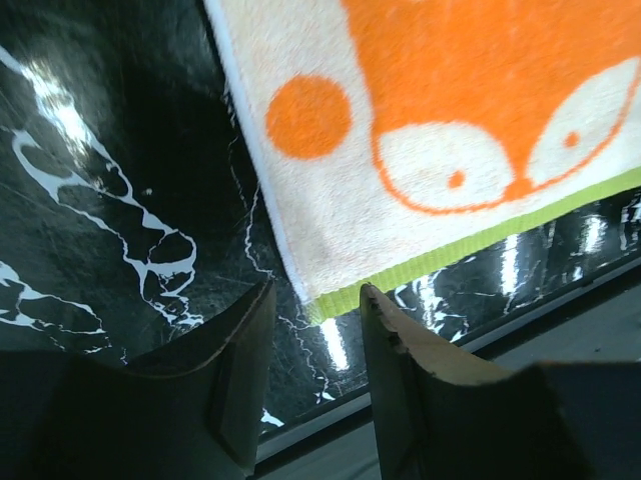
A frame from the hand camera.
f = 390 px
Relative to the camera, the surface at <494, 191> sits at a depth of 7.5 in.
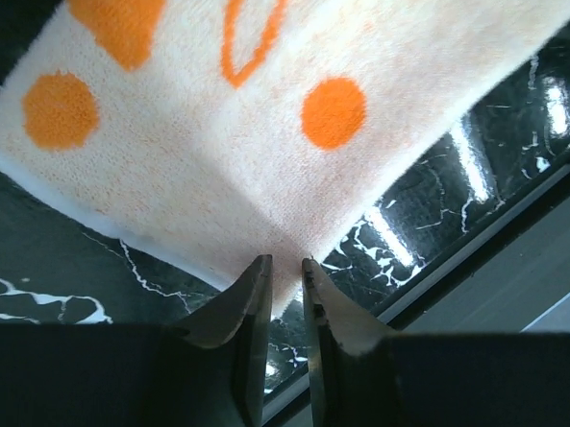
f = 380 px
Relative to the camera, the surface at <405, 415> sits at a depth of 1.3 in.
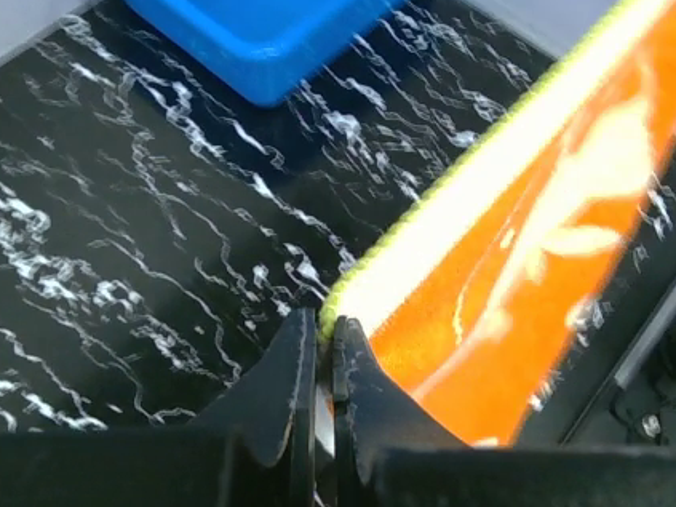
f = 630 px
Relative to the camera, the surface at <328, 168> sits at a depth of 27.0 in.
